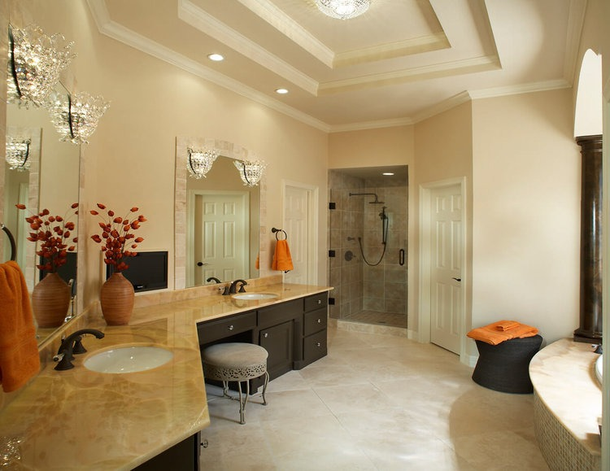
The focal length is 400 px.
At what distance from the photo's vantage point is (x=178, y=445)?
118cm

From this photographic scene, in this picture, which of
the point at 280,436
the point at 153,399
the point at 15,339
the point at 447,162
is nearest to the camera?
the point at 15,339

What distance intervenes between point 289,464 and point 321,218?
3426 millimetres

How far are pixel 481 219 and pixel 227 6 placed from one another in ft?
9.90

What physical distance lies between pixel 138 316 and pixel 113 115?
1.40 metres

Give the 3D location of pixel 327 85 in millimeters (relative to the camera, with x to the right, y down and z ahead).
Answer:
(236, -1586, 4184)

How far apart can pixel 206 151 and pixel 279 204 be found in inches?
48.6

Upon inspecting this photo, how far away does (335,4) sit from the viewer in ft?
8.54

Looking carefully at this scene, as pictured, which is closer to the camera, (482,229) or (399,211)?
(482,229)

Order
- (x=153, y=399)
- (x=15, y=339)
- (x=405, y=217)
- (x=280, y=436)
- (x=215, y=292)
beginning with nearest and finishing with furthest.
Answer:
(x=15, y=339) → (x=153, y=399) → (x=280, y=436) → (x=215, y=292) → (x=405, y=217)

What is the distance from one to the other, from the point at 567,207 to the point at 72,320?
160 inches

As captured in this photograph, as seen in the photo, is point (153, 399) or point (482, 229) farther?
point (482, 229)

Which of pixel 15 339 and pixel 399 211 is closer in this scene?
pixel 15 339

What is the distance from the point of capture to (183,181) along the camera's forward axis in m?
3.29

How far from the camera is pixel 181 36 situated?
2896mm

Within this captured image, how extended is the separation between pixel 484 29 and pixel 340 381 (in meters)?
3.12

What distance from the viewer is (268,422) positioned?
278 cm

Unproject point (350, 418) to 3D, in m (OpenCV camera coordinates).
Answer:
(0.33, 1.32, 2.86)

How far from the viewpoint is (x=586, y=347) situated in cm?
337

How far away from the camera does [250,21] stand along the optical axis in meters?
2.90

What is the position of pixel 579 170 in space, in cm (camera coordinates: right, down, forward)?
(253, -60, 366)

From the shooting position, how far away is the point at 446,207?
455 centimetres

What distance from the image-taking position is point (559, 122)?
373cm
